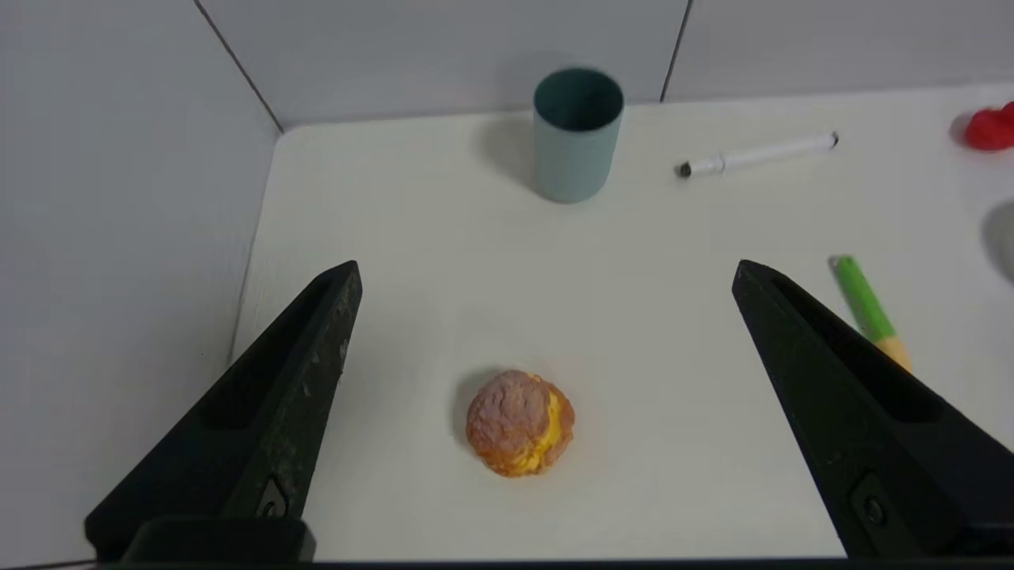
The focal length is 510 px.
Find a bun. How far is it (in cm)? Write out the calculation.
Location: (519, 423)
Endpoints: (481, 460), (555, 387)
Apparent span = sqrt((555 - 481)^2 + (460 - 387)^2) = 104 px
Real span: about 7.3 cm
Depth = focal length * real span / apparent span = 510 * 7.3 / 104 = 35.8 cm
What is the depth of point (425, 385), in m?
0.421
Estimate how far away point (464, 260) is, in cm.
46.8
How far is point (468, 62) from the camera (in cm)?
48.3
